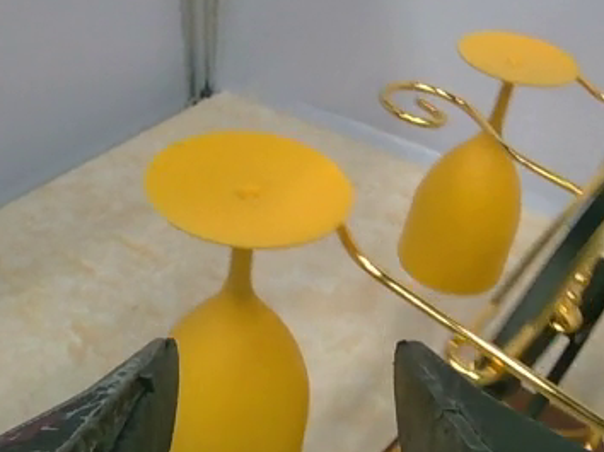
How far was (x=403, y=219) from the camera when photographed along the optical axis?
72.7 cm

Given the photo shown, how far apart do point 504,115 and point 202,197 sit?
0.865 feet

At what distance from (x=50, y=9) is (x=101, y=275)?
0.315 meters

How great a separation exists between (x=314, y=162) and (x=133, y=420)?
0.169 metres

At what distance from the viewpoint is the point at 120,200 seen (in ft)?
2.342

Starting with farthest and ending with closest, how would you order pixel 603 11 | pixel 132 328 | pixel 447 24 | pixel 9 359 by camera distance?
1. pixel 447 24
2. pixel 603 11
3. pixel 132 328
4. pixel 9 359

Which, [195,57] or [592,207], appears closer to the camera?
[592,207]

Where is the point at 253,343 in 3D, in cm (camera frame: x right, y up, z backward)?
(-2.1, -5.1, -28.6)

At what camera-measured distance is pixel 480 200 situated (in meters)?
0.447

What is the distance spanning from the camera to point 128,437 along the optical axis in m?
0.104

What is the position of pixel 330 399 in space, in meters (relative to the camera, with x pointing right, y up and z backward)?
(0.022, -0.138, -0.522)

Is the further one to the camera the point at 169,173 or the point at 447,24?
the point at 447,24

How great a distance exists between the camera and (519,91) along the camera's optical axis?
0.739 metres

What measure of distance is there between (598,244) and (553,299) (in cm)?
3.3

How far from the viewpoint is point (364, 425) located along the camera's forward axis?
1.656 ft

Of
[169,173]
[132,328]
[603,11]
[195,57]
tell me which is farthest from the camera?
[195,57]

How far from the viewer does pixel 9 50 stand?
0.710 meters

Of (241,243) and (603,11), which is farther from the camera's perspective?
(603,11)

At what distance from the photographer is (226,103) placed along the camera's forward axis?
91.1 cm

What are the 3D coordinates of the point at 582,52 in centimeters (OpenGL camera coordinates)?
(28.4, 17.6, -68.3)

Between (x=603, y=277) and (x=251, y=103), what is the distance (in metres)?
0.645

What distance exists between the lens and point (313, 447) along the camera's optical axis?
0.486 metres

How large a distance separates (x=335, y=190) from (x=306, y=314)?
0.356 m
